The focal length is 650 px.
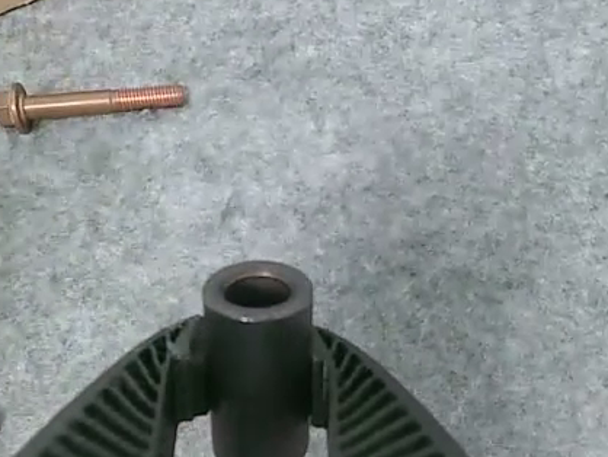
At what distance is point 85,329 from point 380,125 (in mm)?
142

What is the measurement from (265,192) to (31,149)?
0.101 m

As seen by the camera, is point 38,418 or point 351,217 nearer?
point 38,418

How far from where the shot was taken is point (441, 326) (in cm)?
23.8

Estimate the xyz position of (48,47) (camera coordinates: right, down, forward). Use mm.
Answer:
(-115, -82, 297)

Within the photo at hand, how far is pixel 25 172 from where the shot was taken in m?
0.268

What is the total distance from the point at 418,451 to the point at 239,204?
0.175 m

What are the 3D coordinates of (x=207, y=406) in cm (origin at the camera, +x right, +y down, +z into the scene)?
(-1.9, 3.4, 12.6)

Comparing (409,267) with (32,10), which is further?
(32,10)

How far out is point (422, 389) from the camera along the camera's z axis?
0.228m

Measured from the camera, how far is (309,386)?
12.4cm

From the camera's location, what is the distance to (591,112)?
0.901 ft

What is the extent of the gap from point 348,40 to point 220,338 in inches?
8.20

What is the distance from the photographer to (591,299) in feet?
0.790

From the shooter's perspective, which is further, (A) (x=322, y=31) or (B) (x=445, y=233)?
(A) (x=322, y=31)

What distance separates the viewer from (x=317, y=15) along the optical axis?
0.984 feet

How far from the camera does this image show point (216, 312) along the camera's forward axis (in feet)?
0.375
